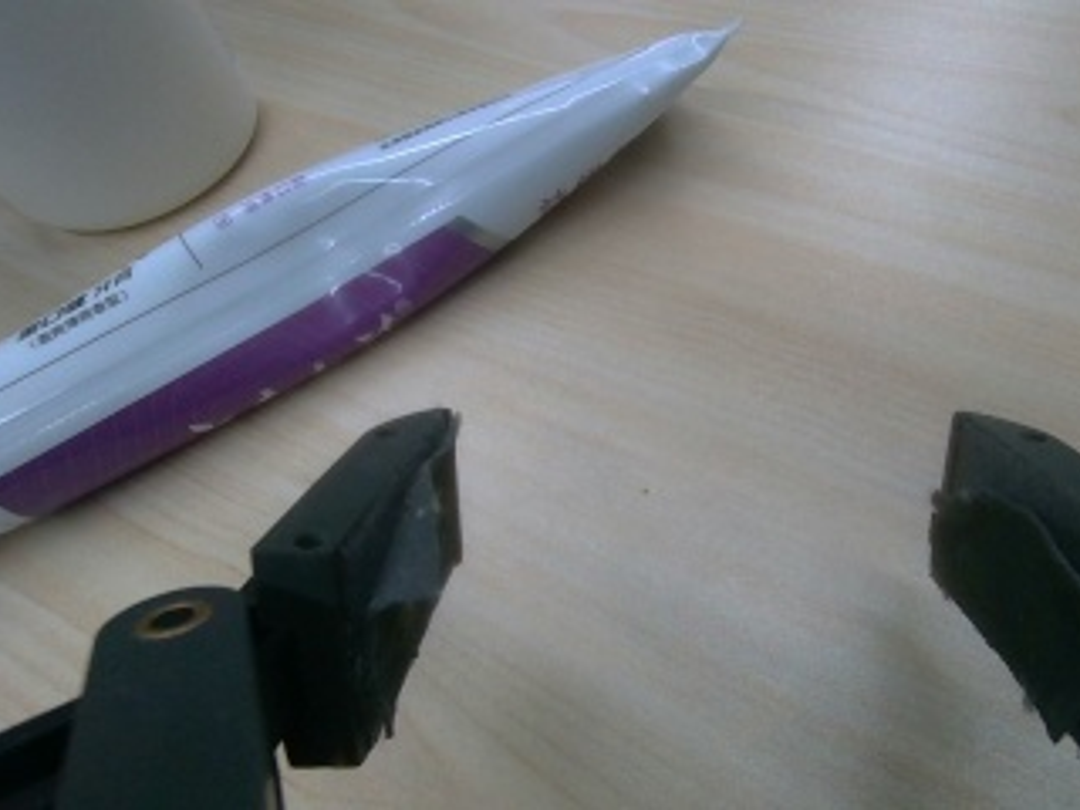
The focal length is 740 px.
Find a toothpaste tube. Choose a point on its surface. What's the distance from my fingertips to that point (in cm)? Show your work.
Where the fingertips would meet: at (687, 447), depth ~ 11.2 cm
Toothpaste tube: at (254, 298), depth ~ 14.4 cm
Forward = object depth - fingertip depth = 14.4 - 11.2 = 3.2 cm
Right of the fingertips ~ -8.3 cm
Down from the fingertips ~ -2.7 cm
Straight-line distance = sqrt(forward**2 + right**2 + down**2) = sqrt(3.2**2 + (-8.3)**2 + (-2.7)**2) = 9.3 cm
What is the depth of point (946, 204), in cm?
16.6
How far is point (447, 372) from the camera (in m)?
0.16
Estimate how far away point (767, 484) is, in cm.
13.5
